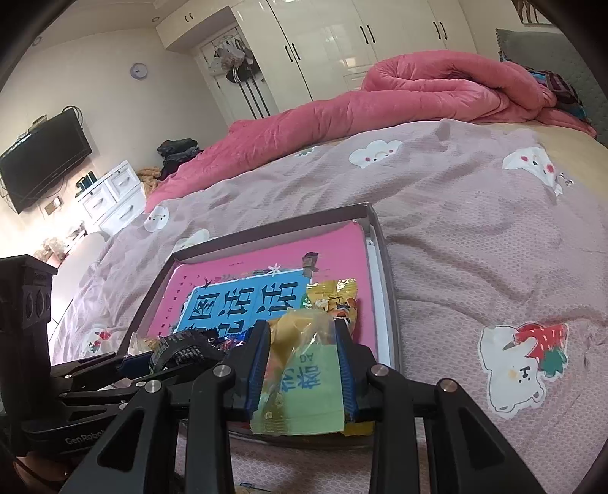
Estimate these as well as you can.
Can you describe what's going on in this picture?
A black gripper is reaching toward a shallow box of packaged items that sits on a bed. Behind the bed are white cupboards, and on the left a dark television hangs on the wall near a small white set of drawers.

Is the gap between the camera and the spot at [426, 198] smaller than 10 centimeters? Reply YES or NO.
NO.

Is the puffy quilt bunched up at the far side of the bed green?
No, it's pink.

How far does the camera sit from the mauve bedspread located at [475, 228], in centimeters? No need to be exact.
17

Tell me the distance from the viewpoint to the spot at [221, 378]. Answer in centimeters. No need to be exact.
7

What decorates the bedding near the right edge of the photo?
It has a white cartoon animal with a red strawberry and green leaves.

